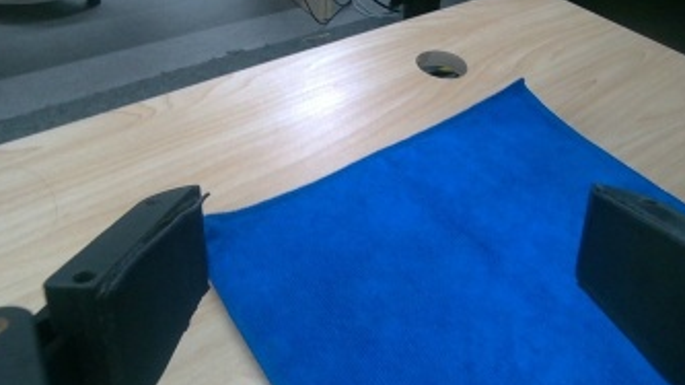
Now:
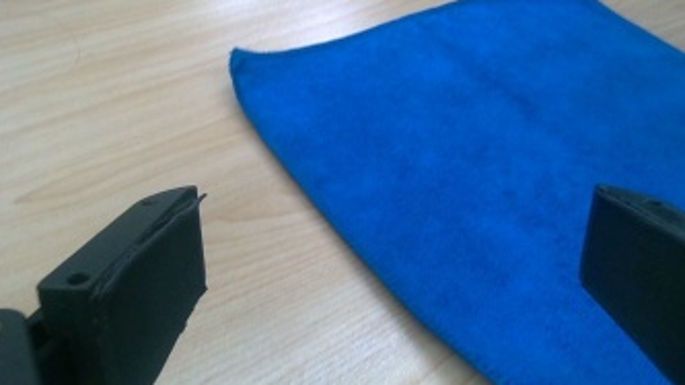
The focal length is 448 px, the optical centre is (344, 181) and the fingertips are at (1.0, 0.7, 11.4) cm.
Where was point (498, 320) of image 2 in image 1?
out of view
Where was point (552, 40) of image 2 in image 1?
[517, 170]
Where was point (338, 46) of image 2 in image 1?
[307, 192]
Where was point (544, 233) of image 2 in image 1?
out of view
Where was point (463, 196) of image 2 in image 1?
[425, 373]
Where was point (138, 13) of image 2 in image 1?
[117, 160]
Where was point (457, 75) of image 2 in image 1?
[423, 219]
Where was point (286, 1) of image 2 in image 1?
[260, 137]
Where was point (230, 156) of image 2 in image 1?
[197, 332]
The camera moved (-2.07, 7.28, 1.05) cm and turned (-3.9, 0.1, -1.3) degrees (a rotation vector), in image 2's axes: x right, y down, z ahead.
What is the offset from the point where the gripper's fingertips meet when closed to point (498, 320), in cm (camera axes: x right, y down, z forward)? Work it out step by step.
Match in image 1: out of view, so can't triangulate
Estimated depth ≈ 17.7 cm
Right of the camera = (x − centre x) × depth / focal length = (498 − 344) × 17.7 / 448 = 6.1 cm
Down from the camera = (y − centre y) × depth / focal length = (320 − 181) × 17.7 / 448 = 5.5 cm
From the fingertips = (right, down, depth) − fingertips = (6.1, 5.5, 17.7) − (1.0, 0.7, 11.4) = (5.1, 4.8, 6.3) cm
Between the fingers? no
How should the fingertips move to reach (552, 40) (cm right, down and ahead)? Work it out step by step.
Match in image 1: (517, 170)
Lens distortion: small
Corrected for the turn = (517, 170) rotated by (3.9, -0.1, 1.3) degrees = (517, 143)
Shift in y = 143 − 40 = 103 px
Pixels from centre = 143 − 181 = -38 px
Depth = (focal length × move down − pixels from centre × move ahead) / shift = (448 × 7.28 − (-38) × 1.05) / 103 = (3261.44 − (-39.9)) / 103 = 3301.34 / 103 = 32.1 cm
Right of the camera ≈ 15.0 cm
Down from the camera ≈ -10.2 cm
From the fingertips = (right, down, depth) − fingertips = (15.0, -10.2, 32.1) − (1.0, 0.7, 11.4) = (14.0, -10.9, 20.7) cm
Between the fingers? no
